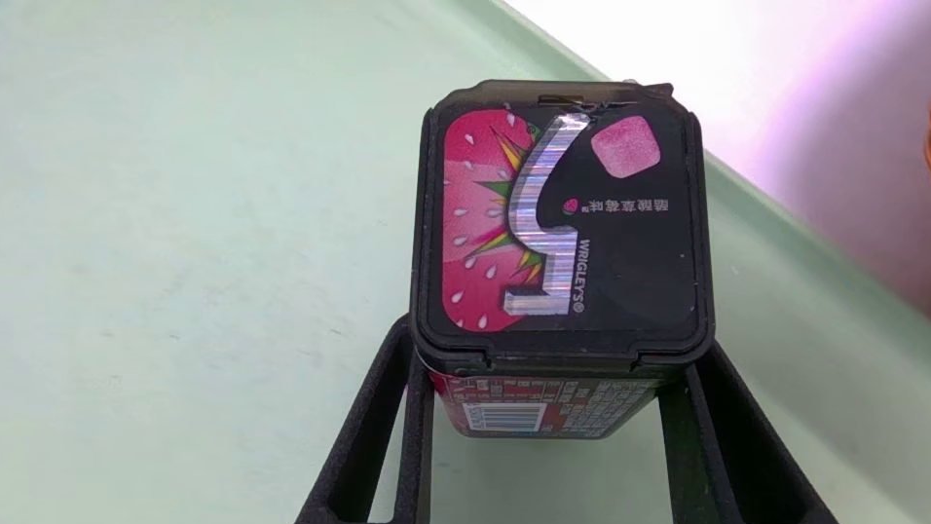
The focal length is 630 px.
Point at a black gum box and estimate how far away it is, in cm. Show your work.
Location: (565, 310)
Edges: (414, 257), (708, 261)
Apparent size = √((708 - 414)² + (261 - 257)²) = 294 px
Physical size ≈ 4.6 cm
Distance = focal length · physical size / apparent size = 630 · 4.6 / 294 = 9.9 cm
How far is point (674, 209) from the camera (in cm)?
9.8
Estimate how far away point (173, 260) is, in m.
0.208
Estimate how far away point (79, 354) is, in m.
0.201
